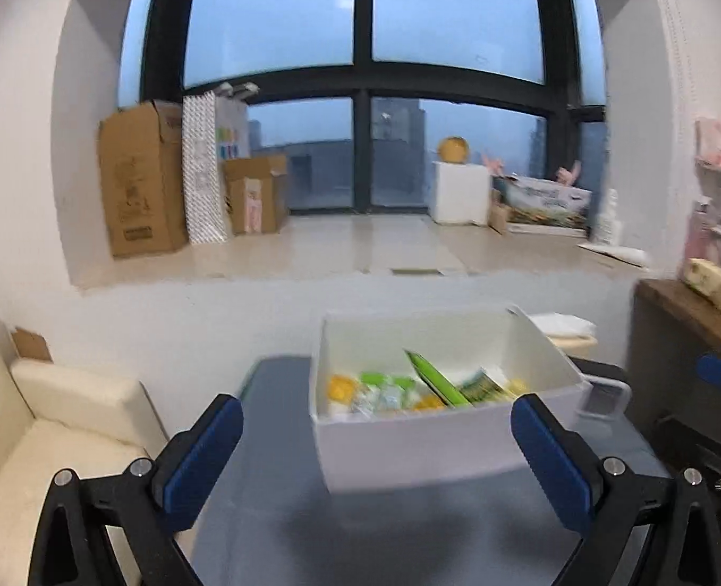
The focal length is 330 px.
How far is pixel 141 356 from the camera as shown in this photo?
631mm

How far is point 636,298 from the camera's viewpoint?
592mm

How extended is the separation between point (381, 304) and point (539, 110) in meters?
0.953

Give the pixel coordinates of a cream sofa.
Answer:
(40,444)

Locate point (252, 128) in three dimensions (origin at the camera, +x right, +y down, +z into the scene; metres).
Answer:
(-0.374, -0.557, 0.970)

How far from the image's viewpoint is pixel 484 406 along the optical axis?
262 mm

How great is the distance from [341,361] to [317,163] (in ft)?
2.570

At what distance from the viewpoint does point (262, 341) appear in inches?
24.04

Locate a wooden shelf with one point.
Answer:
(704, 317)

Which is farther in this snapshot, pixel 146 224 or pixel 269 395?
pixel 146 224

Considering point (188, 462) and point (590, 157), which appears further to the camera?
point (590, 157)

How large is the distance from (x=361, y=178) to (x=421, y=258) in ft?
1.729

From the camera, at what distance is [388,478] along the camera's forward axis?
11.72 inches

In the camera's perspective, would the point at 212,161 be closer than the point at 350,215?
Yes

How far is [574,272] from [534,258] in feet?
0.333

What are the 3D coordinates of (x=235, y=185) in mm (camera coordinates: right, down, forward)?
(-337, -287, 795)

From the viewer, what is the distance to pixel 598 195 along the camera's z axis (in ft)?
2.577

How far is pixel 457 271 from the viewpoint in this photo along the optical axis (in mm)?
571

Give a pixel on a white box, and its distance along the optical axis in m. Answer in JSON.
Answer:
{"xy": [428, 444], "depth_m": 0.276}

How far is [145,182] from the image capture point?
0.649 meters
